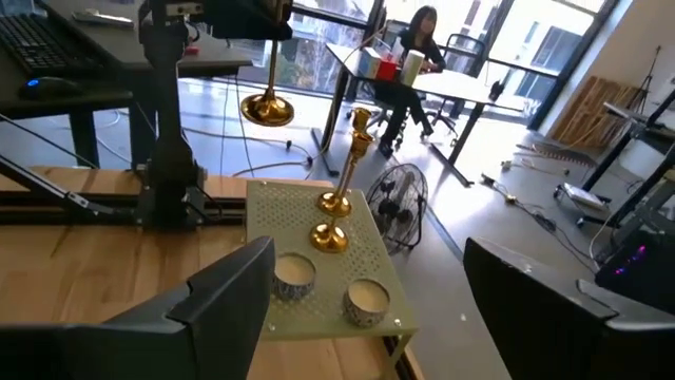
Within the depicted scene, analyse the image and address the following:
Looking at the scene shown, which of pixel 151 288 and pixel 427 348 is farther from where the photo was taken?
pixel 427 348

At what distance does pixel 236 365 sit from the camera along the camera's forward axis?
78 millimetres

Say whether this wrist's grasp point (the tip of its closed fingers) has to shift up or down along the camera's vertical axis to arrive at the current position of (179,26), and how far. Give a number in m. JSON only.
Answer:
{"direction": "up", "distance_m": 0.196}

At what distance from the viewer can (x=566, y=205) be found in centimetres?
335.9

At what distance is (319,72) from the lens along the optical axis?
3869 millimetres

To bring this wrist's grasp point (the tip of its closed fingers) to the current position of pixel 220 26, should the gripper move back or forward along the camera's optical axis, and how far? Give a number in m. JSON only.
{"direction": "forward", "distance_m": 0.264}

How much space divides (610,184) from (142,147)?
14.885 ft

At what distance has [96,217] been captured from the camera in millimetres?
644

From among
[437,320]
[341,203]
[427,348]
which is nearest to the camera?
[341,203]

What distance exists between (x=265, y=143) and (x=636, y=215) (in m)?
2.888

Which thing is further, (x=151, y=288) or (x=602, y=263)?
(x=602, y=263)

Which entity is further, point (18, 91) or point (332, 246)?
point (18, 91)

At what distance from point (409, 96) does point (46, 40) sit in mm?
2691

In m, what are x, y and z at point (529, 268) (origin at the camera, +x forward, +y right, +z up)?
(0.081, 0.044, -0.019)

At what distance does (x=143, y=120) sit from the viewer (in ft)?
3.458

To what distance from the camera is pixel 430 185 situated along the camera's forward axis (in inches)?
120.62

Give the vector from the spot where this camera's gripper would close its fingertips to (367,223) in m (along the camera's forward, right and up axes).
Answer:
(0.523, 0.033, -0.042)

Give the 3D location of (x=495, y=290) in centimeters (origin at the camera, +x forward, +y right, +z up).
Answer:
(8.9, 4.0, -2.6)

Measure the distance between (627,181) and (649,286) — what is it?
223.2cm

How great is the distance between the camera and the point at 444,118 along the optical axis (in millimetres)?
4085

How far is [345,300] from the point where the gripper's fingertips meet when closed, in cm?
36.4

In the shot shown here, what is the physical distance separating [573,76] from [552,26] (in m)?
0.809

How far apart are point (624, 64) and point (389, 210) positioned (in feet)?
15.515

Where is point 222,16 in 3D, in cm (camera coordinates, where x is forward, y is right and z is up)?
(36.6, -13.2, 18.8)

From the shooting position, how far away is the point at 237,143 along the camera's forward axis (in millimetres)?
2773

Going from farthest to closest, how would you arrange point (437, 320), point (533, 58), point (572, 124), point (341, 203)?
point (572, 124), point (533, 58), point (437, 320), point (341, 203)

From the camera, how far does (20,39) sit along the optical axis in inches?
38.84
